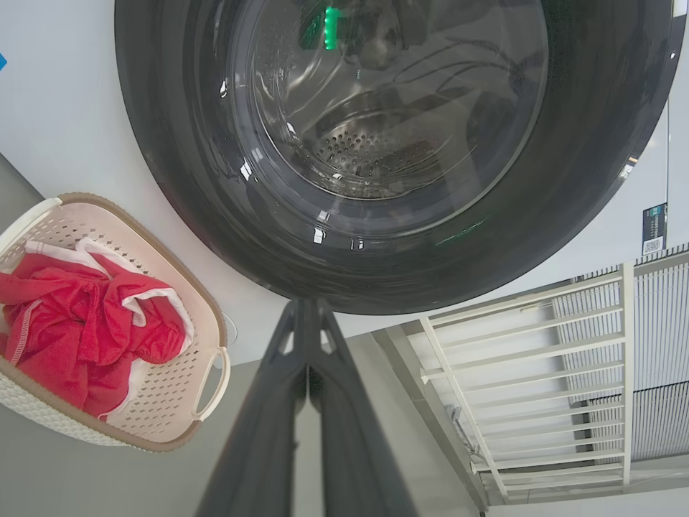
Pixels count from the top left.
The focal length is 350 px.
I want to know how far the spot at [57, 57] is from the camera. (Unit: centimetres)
31.2

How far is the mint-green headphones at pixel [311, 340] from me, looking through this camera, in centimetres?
No mint-green headphones in view.

